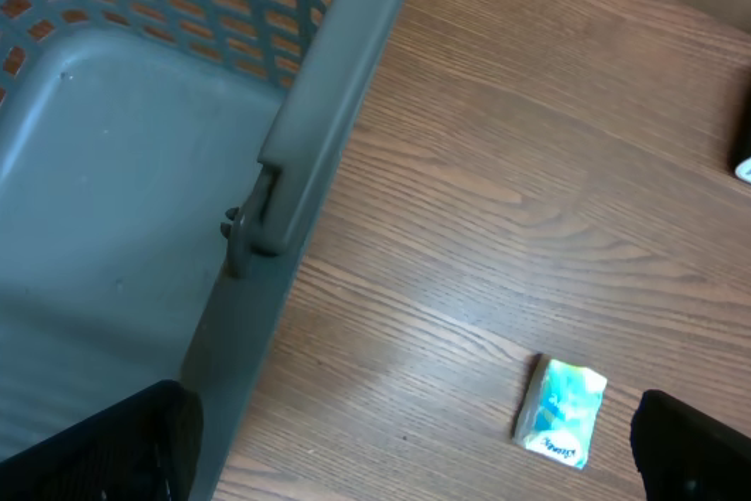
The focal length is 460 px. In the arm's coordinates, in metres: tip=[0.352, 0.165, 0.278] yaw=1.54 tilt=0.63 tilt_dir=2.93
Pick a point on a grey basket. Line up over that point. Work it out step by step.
Grey basket: pixel (135, 89)
Where the gripper would land: (365, 344)
Gap right in the picture ≈ -0.196 m
Gap up in the picture ≈ 0.207 m
Picture right, in the arm's axes = (cos(yaw), sin(yaw)) = (cos(1.54), sin(1.54)) = (0.031, 1.000)
Picture up, in the arm's axes = (-sin(yaw), cos(yaw)) = (-1.000, 0.031)
Move = gap right × picture right + gap up × picture up = -0.196 × (0.031, 1.000) + 0.207 × (-1.000, 0.031) = (-0.213, -0.190) m
Target = tip + move = (0.352, 0.165) + (-0.213, -0.190) = (0.139, -0.025) m
Distance to move = √((-0.213)² + (-0.190)²) = 0.285 m
Already lined up (within 0.02 m)? 0.285 ≥ 0.02, so no
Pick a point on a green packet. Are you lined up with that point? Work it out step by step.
Green packet: pixel (562, 402)
Where the gripper would land: (365, 344)
Gap right in the picture ≈ 0.149 m
Gap up in the picture ≈ -0.041 m
Picture right, in the arm's axes = (cos(yaw), sin(yaw)) = (cos(1.54), sin(1.54)) = (0.031, 1.000)
Picture up, in the arm's axes = (-sin(yaw), cos(yaw)) = (-1.000, 0.031)
Move = gap right × picture right + gap up × picture up = 0.149 × (0.031, 1.000) + (-0.041) × (-1.000, 0.031) = (0.046, 0.148) m
Target = tip + move = (0.352, 0.165) + (0.046, 0.148) = (0.398, 0.313) m
Distance to move = √(0.046² + 0.148²) = 0.155 m
Lined up (within 0.02 m)? 0.155 ≥ 0.02, so no
